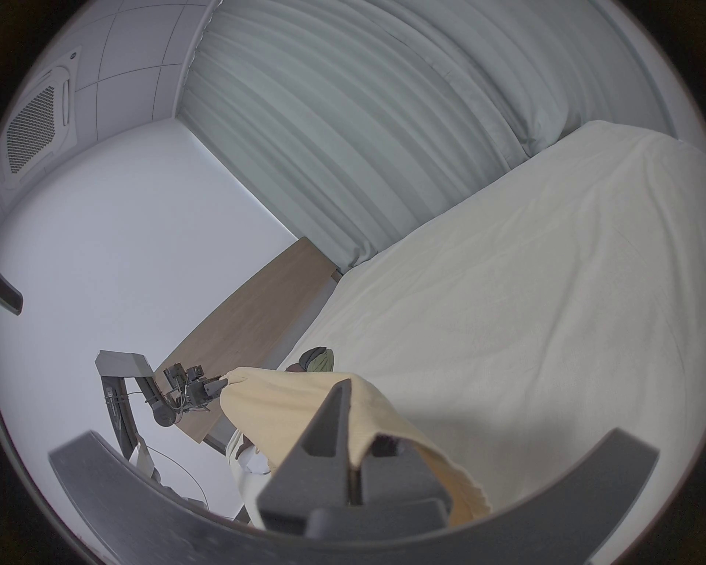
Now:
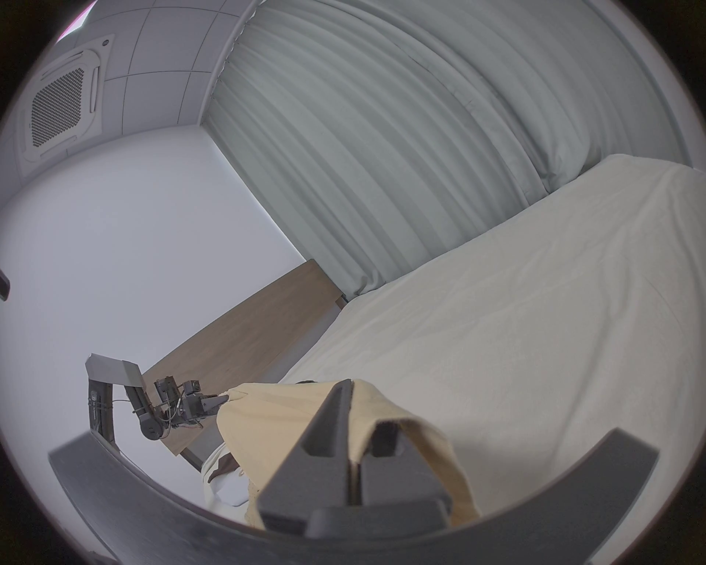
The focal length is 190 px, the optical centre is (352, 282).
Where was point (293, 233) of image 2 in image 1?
[282, 213]
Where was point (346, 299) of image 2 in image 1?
[341, 272]
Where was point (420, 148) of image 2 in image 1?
[402, 119]
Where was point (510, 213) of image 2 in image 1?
[492, 178]
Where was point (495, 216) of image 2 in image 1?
[478, 181]
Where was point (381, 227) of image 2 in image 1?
[369, 199]
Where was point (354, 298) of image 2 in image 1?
[348, 271]
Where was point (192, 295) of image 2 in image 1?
[192, 285]
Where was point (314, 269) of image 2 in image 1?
[307, 246]
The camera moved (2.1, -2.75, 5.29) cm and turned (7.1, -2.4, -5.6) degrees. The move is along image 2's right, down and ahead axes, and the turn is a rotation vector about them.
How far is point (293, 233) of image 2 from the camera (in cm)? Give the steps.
Same point in image 1: (282, 213)
Lens distortion: small
Corrected for the turn = (282, 213) rotated by (-7.1, 2.4, 5.6) degrees = (299, 234)
Disparity in x = 299 - 293 = 6 px, too small to triangulate
Depth by eye ≈ 146.4 cm
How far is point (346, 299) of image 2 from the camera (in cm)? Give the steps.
Same point in image 1: (341, 272)
Lens distortion: small
Corrected for the turn = (341, 272) rotated by (-7.1, 2.4, 5.6) degrees = (349, 295)
Disparity in y = 295 - 299 = -4 px, too small to triangulate
Depth by eye ≈ 156.8 cm
